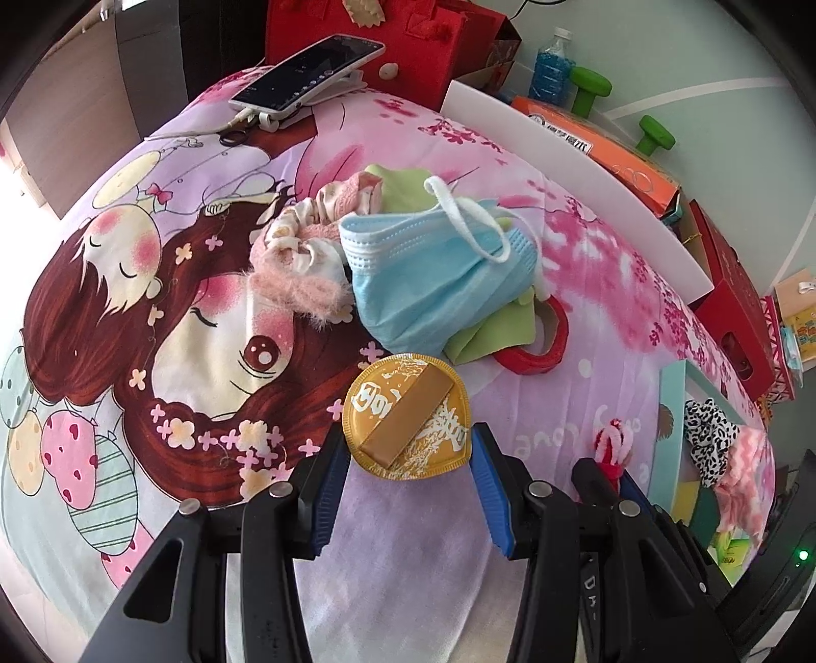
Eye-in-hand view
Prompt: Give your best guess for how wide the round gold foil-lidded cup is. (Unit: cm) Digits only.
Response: 4.8

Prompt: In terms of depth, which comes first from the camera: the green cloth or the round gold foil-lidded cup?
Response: round gold foil-lidded cup

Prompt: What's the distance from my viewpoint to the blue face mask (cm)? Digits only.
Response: 12.7

